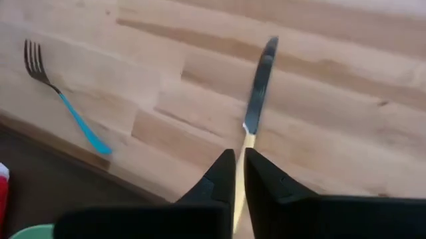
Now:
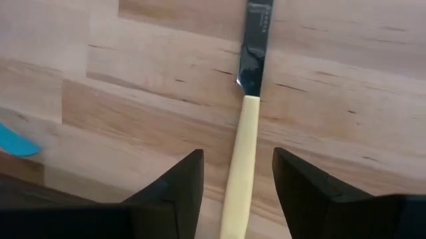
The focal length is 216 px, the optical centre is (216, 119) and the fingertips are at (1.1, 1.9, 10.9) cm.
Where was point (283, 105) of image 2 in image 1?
[270, 142]
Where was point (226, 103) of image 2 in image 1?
[235, 136]
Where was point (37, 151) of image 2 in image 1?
[110, 152]
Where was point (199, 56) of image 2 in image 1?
[222, 107]
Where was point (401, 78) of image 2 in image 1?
[338, 134]
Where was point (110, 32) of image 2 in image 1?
[174, 87]
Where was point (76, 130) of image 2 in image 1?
[138, 141]
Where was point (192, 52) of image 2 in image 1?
[219, 104]
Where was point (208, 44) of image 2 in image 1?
[229, 101]
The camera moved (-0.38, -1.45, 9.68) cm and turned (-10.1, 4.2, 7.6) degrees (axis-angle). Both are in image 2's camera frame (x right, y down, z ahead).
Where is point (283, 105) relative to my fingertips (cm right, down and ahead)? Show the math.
Match in image 1: (270, 142)
Lens distortion: small
Corrected for the turn = (270, 142) rotated by (10.1, -4.2, -7.6) degrees = (253, 98)
Disparity in x = 253 − 283 = -30 px
Pixels from centre = 253 − 216 = 37 px
Depth = (focal length × move right − pixels from centre × move ahead) / disparity = (216 × (-0.38) − 37 × 9.68) / (-30) = (-82.08 − 358.16) / (-30) = -440.24 / (-30) = 14.7 cm
Right of the camera = (x − centre x) × depth / focal length = (283 − 216) × 14.7 / 216 = 4.6 cm
Down from the camera = (y − centre y) × depth / focal length = (105 − 119) × 14.7 / 216 = -1.0 cm
From the fingertips = (right, down, depth) − fingertips = (4.6, -1.0, 14.7) − (1.1, 1.9, 10.9) = (3.5, -2.9, 3.8) cm
Between the fingers? no
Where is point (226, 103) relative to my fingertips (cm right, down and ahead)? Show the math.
Match in image 1: (235, 136)
Lens distortion: small
Corrected for the turn = (235, 136) rotated by (10.1, -4.2, -7.6) degrees = (219, 96)
Disparity in x = 219 − 226 = -7 px, too small to triangulate
Depth by eye ≈ 14.8 cm
Right of the camera = (x − centre x) × depth / focal length = (226 − 216) × 14.8 / 216 = 0.7 cm
Down from the camera = (y − centre y) × depth / focal length = (103 − 119) × 14.8 / 216 = -1.1 cm
From the fingertips = (right, down, depth) − fingertips = (0.7, -1.1, 14.8) − (1.1, 1.9, 10.9) = (-0.4, -3.0, 3.9) cm
Between the fingers? no
